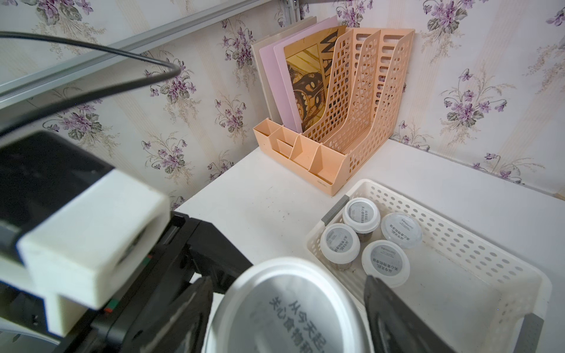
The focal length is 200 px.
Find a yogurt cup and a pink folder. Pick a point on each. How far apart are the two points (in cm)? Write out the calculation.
Yogurt cup: pixel (340, 245), depth: about 36.8 cm
Pink folder: pixel (271, 53), depth: about 51.4 cm
Gap in the image plane: about 43.9 cm
Depth gap = 51.4 - 36.8 = 14.6 cm
Distance = sqrt(gap in the image plane^2 + depth gap^2) = sqrt(43.9^2 + 14.6^2) = 46.3 cm
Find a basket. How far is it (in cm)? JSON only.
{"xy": [324, 153], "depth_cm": 54.6}
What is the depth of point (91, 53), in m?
0.392
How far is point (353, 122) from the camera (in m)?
0.614
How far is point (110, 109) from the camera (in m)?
0.470
